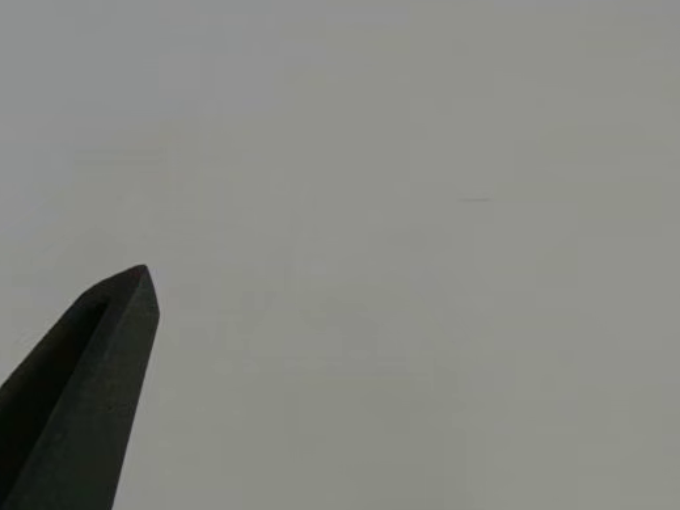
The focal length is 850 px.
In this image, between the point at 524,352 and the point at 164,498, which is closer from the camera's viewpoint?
the point at 164,498

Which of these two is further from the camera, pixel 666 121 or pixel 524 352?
pixel 666 121

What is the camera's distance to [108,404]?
0.350ft

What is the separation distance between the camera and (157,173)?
357 millimetres

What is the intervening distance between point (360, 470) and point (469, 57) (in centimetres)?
28.1

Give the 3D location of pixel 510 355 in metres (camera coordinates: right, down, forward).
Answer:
(0.055, 0.033, 0.268)

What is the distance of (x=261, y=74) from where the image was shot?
16.90 inches

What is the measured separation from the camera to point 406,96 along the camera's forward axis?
41.4 cm

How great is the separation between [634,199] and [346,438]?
0.573 ft

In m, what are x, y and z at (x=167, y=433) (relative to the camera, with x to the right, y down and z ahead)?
(-0.049, 0.051, 0.243)

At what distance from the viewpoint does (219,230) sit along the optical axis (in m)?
0.324

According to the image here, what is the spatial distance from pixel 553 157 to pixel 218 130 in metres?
0.148

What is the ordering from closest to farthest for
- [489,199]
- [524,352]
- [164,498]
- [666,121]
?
[164,498]
[524,352]
[489,199]
[666,121]

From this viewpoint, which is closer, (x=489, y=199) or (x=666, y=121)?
(x=489, y=199)

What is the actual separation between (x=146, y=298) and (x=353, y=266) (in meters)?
0.181

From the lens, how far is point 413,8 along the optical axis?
0.502 m

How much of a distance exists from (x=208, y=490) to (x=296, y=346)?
0.061 metres

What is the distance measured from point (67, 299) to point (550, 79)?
26.5 centimetres

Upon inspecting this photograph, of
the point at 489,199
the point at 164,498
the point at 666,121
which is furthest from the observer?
the point at 666,121

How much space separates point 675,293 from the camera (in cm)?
29.2

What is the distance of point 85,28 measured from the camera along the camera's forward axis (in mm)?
470

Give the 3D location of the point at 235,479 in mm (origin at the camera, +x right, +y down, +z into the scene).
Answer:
(-28, 61, 229)

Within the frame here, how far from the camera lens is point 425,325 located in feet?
0.918
